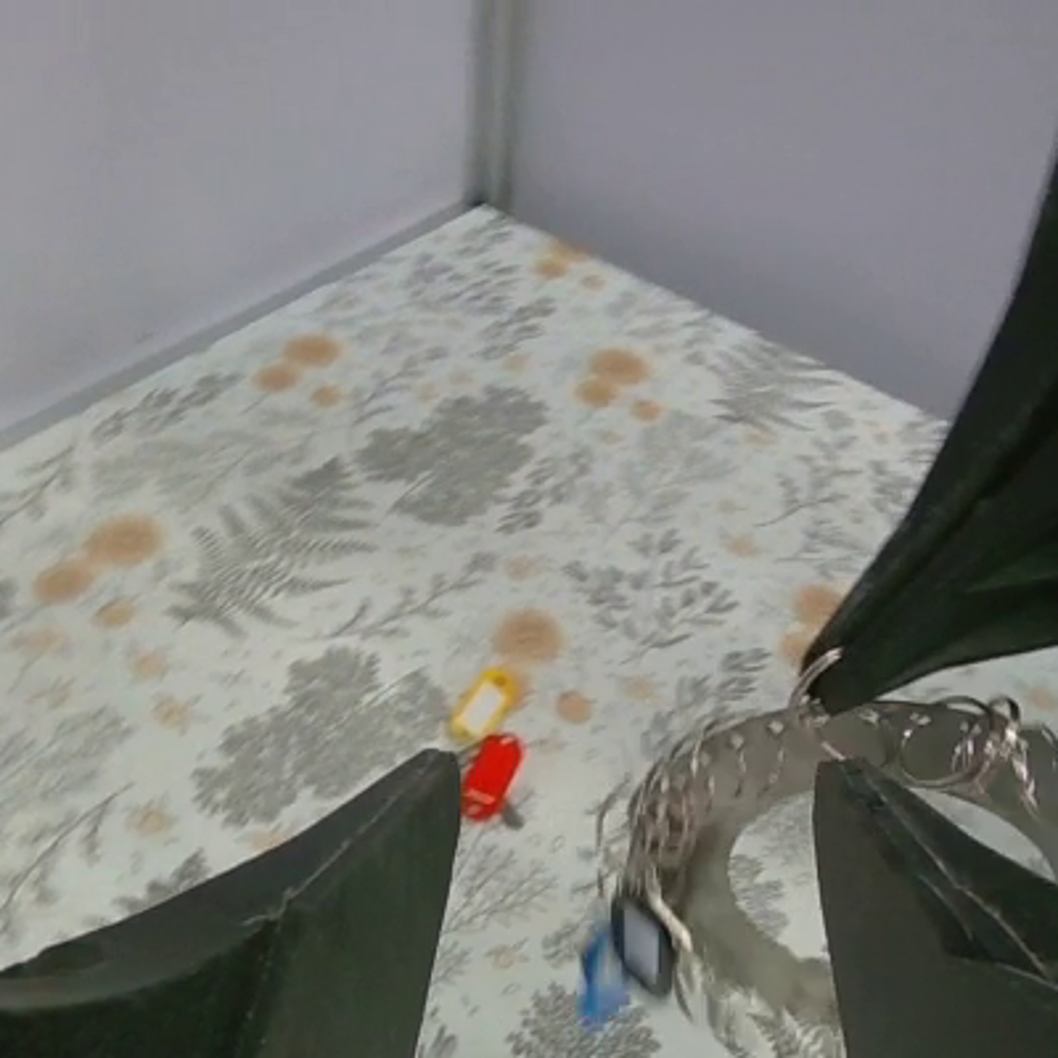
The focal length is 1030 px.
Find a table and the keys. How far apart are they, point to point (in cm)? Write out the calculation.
Table: at (122, 609), depth ≈ 55.0 cm
Keys: at (490, 771), depth ≈ 50.6 cm
Gap in the image plane ≈ 22.1 cm
Depth gap = 55.0 − 50.6 = 4.4 cm
Distance = √(gap in the image plane² + depth gap²) = √(22.1² + 4.4²) = 22.5 cm
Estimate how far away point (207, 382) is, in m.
0.686
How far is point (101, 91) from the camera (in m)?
0.594
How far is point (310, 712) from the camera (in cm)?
52.6
